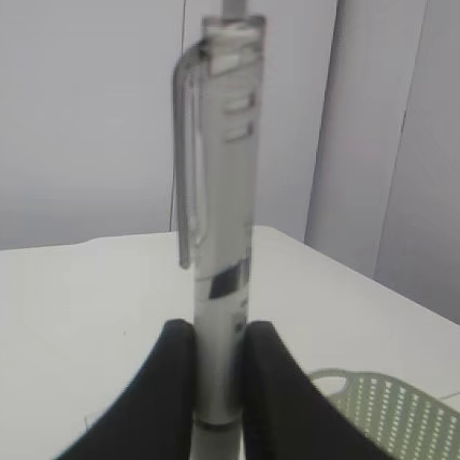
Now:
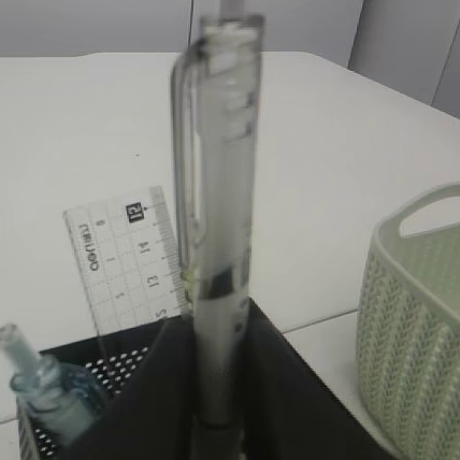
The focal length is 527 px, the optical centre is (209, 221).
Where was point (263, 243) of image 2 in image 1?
hidden
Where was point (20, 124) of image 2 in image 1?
[35, 311]
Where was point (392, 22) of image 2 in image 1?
[337, 199]
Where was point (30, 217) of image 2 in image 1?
[44, 392]
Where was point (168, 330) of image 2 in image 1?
on the gripper
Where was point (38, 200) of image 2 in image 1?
[49, 377]
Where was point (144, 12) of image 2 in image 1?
[133, 204]
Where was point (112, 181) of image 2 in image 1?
[104, 358]
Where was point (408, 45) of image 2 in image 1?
[352, 218]
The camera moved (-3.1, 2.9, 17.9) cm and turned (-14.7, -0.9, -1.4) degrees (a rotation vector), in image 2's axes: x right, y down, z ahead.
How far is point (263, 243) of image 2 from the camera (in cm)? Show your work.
Same point in image 1: hidden, so can't triangulate
Estimated depth ≈ 39.9 cm
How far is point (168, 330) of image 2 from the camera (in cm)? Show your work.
Same point in image 1: it moves with the camera, so can't triangulate
Estimated depth ≈ 11.2 cm
